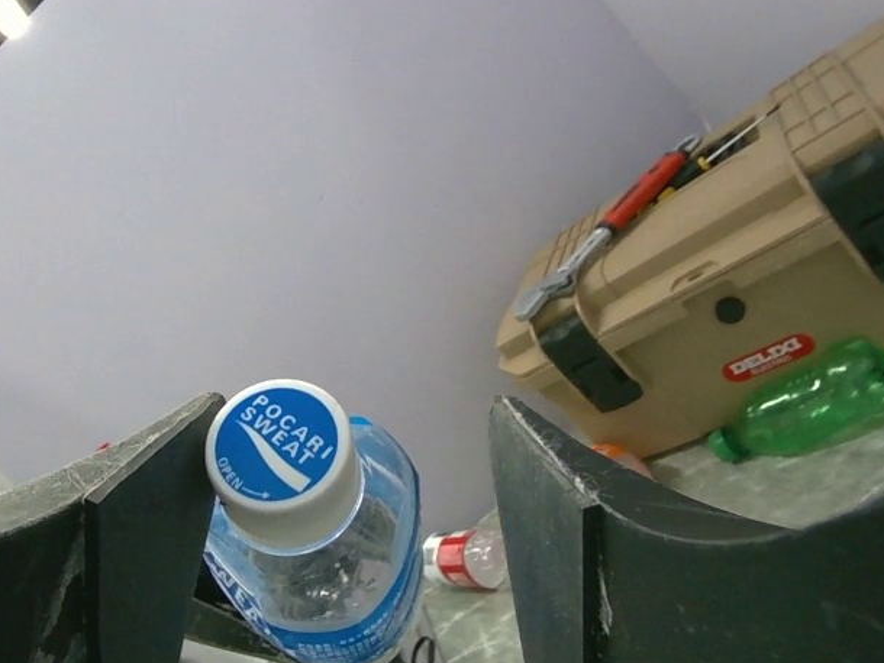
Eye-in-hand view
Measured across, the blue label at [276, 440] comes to 2 centimetres.
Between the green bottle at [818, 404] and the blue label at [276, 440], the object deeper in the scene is the green bottle.
